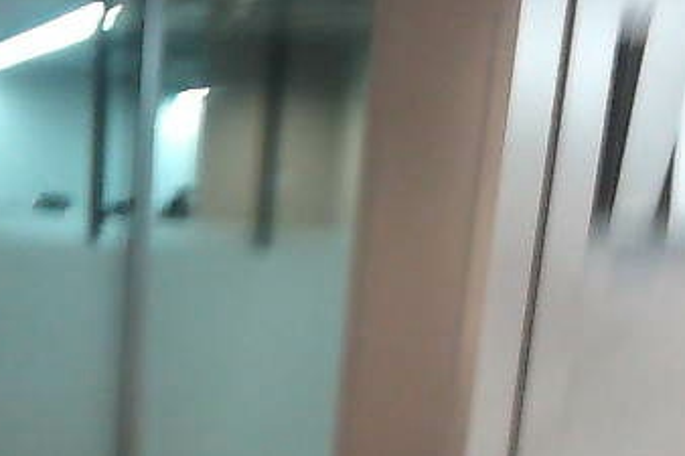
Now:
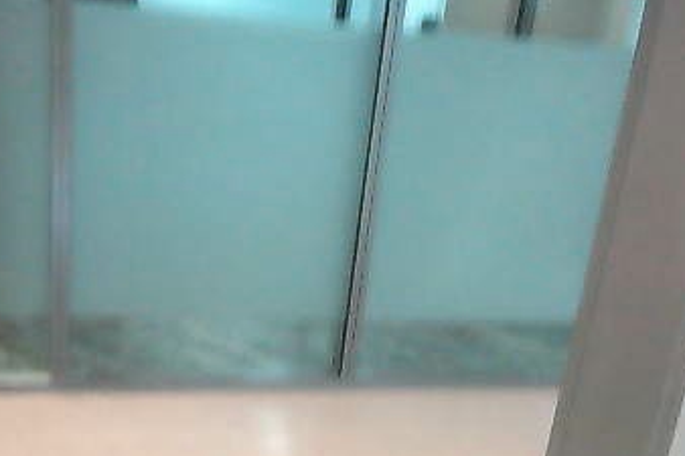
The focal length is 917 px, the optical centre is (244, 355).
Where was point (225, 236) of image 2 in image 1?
out of view
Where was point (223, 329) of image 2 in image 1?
out of view
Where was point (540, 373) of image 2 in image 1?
out of view
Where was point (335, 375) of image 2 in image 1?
out of view
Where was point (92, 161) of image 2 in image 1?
out of view
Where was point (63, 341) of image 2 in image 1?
out of view
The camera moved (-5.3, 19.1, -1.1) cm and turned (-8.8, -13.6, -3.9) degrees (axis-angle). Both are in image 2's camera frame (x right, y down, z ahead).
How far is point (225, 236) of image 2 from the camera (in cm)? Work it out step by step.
In image 1: out of view, so can't triangulate
Depth: about 281.8 cm
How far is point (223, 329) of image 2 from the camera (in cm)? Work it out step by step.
In image 1: out of view, so can't triangulate
Depth: about 292.2 cm
